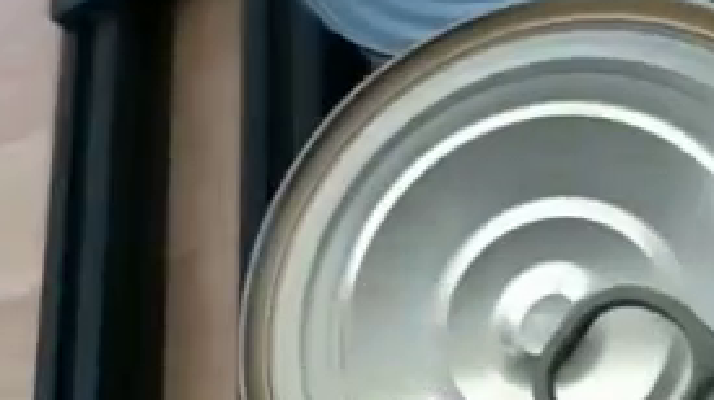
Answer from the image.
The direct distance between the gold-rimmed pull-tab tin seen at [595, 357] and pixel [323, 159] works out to 5 cm.
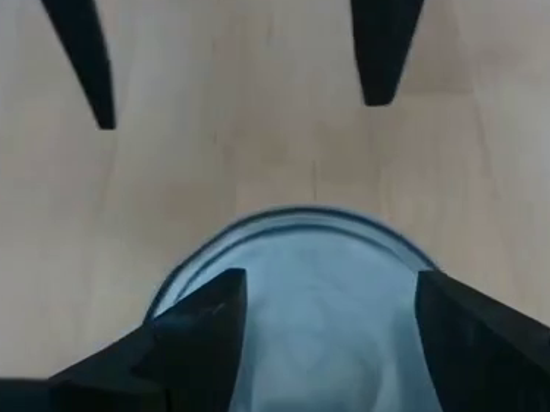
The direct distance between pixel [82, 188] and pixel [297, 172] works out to 8 cm.
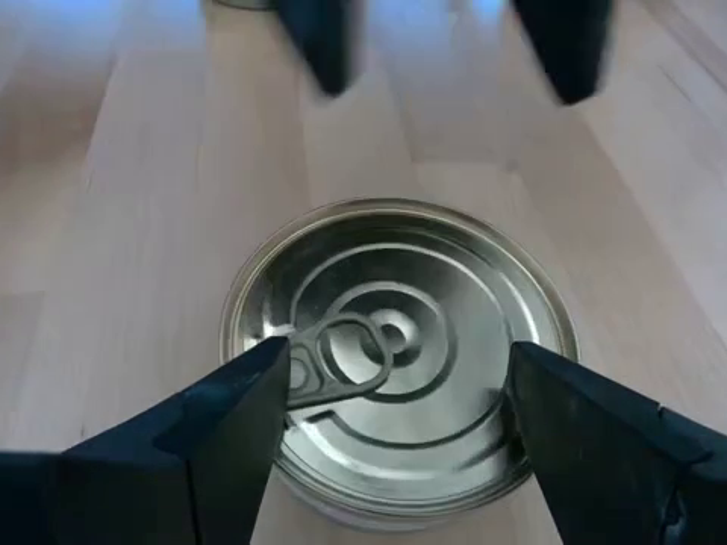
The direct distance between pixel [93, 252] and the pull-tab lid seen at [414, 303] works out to 12 cm.
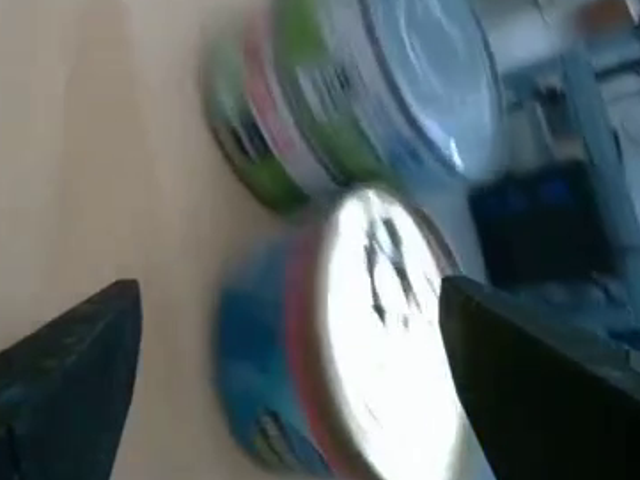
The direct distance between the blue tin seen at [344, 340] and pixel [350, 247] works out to 2 cm.
